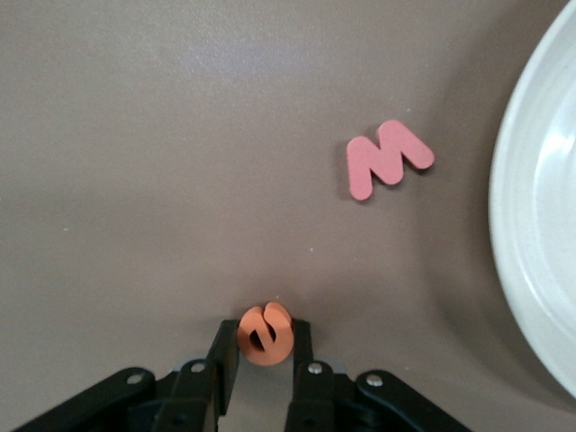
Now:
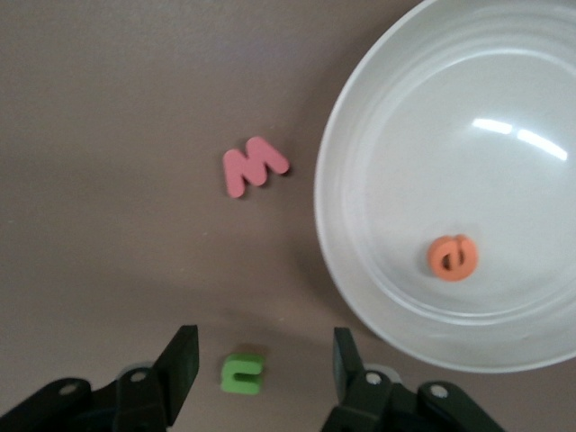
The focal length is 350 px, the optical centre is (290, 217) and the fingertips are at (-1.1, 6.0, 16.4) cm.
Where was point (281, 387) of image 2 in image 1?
out of view
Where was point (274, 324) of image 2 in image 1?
[395, 371]
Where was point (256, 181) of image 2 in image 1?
[390, 178]
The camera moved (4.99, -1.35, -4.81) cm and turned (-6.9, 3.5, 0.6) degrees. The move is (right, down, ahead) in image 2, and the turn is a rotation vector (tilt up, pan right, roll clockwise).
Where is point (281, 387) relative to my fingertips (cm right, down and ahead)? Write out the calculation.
Same point in image 1: out of view, so can't triangulate
Depth: about 22.2 cm
Right of the camera = (x - centre x) * depth / focal length = (281 - 290) * 22.2 / 350 = -0.6 cm
Down from the camera = (y - centre y) * depth / focal length = (387 - 217) * 22.2 / 350 = 10.8 cm
Offset = (right, down, depth) - fingertips = (-0.6, 10.8, 22.2) - (-1.1, 6.0, 16.4) = (0.5, 4.8, 5.8) cm
Would the fingertips close on that exact spot? no
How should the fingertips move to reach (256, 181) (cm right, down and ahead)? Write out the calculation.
Same point in image 1: (390, 178)
Lens distortion: small
With the camera's turn undone = (390, 178) rotated by (6.9, -3.5, -0.6) degrees = (368, 135)
Disparity in x = 368 - 256 = 112 px
Pixels from centre = 368 - 290 = 78 px
Depth = (focal length * move right - pixels from centre * move ahead) / disparity = (350 * 4.99 - 78 * (-4.81)) / 112 = (1746.5 - (-375.18)) / 112 = 2121.68 / 112 = 18.9 cm
Right of the camera = (x - centre x) * depth / focal length = (256 - 290) * 18.9 / 350 = -1.8 cm
Down from the camera = (y - centre y) * depth / focal length = (181 - 217) * 18.9 / 350 = -1.9 cm
Offset = (right, down, depth) - fingertips = (-1.8, -1.9, 18.9) - (-1.1, 6.0, 16.4) = (-0.7, -7.9, 2.5) cm
Would the fingertips close on that exact spot? no
